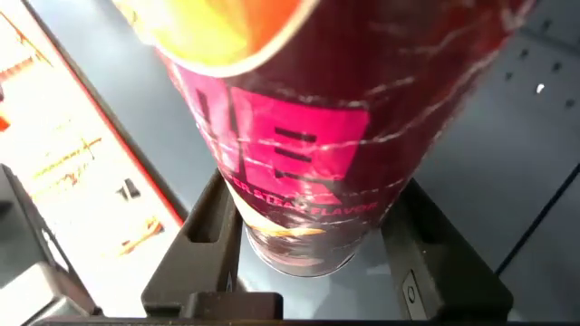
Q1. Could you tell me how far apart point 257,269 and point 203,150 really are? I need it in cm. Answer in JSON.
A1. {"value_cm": 12.3}

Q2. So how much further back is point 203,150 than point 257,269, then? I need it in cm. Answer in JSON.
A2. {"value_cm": 5.9}

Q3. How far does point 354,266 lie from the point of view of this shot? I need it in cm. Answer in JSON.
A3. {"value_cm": 21.3}

